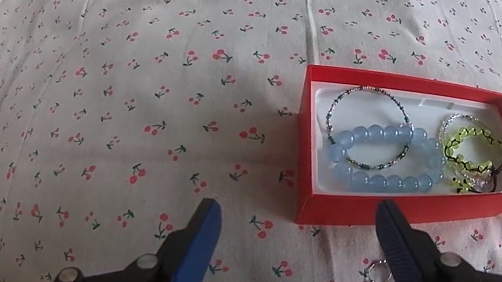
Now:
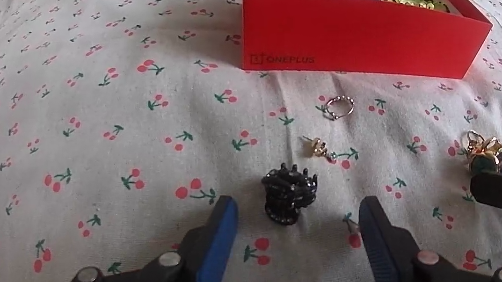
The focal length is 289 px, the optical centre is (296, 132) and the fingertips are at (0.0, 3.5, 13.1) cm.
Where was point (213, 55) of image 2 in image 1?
[267, 205]
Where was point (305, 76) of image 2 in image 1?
[354, 236]
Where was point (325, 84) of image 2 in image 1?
[370, 246]
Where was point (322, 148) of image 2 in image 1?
out of view
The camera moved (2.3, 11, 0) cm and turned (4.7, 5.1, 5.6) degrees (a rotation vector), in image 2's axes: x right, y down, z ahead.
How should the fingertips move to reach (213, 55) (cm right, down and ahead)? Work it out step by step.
Same point in image 1: (267, 205)
Lens distortion: small
Corrected for the turn = (267, 205) rotated by (-4.7, -5.1, -5.6) degrees = (248, 236)
Shift in y = 236 − 55 = 181 px
Pixels from centre = 236 − 132 = 104 px
Depth = (focal length × move down − pixels from centre × move ahead) ÷ shift = (289 × 11 − 104 × 0) ÷ 181 = (3179 − 0) ÷ 181 = 3179 ÷ 181 = 17.6 cm
Right of the camera ≈ -5.3 cm
Down from the camera ≈ -5.0 cm
Offset = (right, down, depth) − fingertips = (-5.3, -5.0, 17.6) − (0.0, 3.5, 13.1) = (-5.3, -8.5, 4.5) cm
Between the fingers? no
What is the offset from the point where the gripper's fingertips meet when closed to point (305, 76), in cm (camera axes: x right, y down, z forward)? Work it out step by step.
Same point in image 1: (354, 236)
Lens distortion: small
Corrected for the turn = (354, 236) rotated by (-4.7, -5.1, -5.6) degrees = (340, 257)
Shift in y = 257 − 76 = 181 px
Pixels from centre = 257 − 132 = 125 px
Depth = (focal length × move down − pixels from centre × move ahead) ÷ shift = (289 × 11 − 125 × 0) ÷ 181 = (3179 − 0) ÷ 181 = 3179 ÷ 181 = 17.6 cm
Right of the camera = (x − centre x) × depth ÷ focal length = (305 − 296) × 17.6 ÷ 289 = 0.5 cm
Down from the camera = (y − centre y) × depth ÷ focal length = (76 − 132) × 17.6 ÷ 289 = -3.4 cm
Offset = (right, down, depth) − fingertips = (0.5, -3.4, 17.6) − (0.0, 3.5, 13.1) = (0.5, -6.9, 4.5) cm
Between the fingers? no
